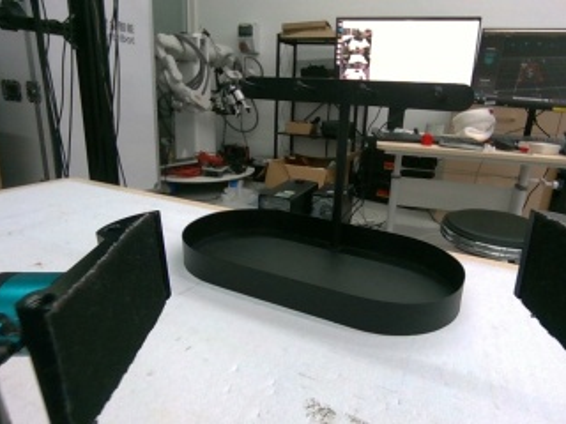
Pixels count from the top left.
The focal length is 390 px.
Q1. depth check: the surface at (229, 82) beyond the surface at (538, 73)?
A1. yep

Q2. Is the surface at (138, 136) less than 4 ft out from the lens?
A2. nope

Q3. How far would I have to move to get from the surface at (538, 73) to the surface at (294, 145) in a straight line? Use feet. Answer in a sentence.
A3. The surface at (538, 73) and the surface at (294, 145) sit about 7.2 ft from each other.

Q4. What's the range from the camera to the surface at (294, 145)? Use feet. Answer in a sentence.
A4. From the viewpoint of this photo, the surface at (294, 145) is 11.5 ft away.

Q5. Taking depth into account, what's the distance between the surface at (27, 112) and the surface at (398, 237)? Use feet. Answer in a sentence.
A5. Between the surface at (27, 112) and the surface at (398, 237), the distance is 6.7 ft.

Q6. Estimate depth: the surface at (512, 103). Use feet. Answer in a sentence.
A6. The surface at (512, 103) has a depth from the camera of 5.3 ft.

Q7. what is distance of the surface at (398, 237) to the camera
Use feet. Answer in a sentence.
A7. The camera depth at the surface at (398, 237) is 1.4 ft.

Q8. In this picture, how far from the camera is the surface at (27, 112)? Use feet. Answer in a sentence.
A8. The photo places the surface at (27, 112) at a depth of 6.1 ft.

